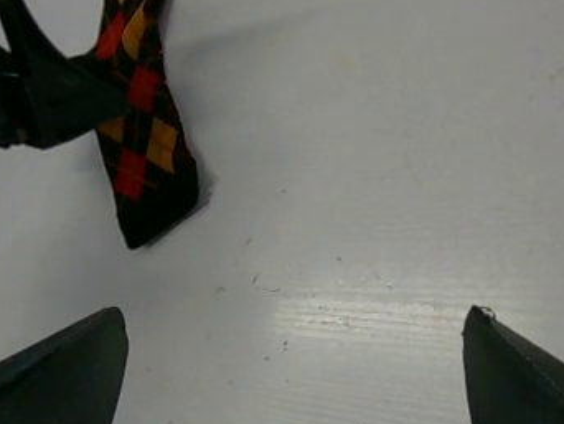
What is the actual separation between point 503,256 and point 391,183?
84mm

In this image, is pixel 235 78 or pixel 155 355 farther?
pixel 235 78

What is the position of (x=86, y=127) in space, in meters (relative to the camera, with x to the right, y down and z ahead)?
(-0.141, -0.060, 0.479)

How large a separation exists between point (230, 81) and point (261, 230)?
0.419 ft

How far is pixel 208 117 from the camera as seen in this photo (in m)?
0.50

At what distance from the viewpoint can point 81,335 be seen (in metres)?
0.12

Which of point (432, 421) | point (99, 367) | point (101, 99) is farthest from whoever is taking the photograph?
point (101, 99)

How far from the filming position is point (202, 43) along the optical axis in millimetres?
529

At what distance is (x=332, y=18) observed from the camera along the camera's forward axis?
1.507ft

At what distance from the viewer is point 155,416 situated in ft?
1.46

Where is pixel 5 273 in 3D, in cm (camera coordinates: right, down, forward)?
(-24.8, 5.5, 59.0)

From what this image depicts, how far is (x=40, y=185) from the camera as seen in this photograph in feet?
1.96

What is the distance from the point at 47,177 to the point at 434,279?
1.268 ft

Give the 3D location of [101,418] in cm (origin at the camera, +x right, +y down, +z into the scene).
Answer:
(-3.7, 4.2, 13.2)

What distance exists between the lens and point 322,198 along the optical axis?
1.376ft

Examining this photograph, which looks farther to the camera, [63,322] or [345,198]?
[63,322]

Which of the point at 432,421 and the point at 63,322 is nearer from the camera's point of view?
the point at 432,421

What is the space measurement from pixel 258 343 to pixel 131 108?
227 mm

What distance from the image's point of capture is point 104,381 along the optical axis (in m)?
0.13

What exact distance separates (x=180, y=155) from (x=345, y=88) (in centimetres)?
13.4

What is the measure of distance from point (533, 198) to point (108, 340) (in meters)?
0.27

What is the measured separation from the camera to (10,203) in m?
0.61

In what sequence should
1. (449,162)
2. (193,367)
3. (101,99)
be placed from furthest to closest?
1. (101,99)
2. (193,367)
3. (449,162)
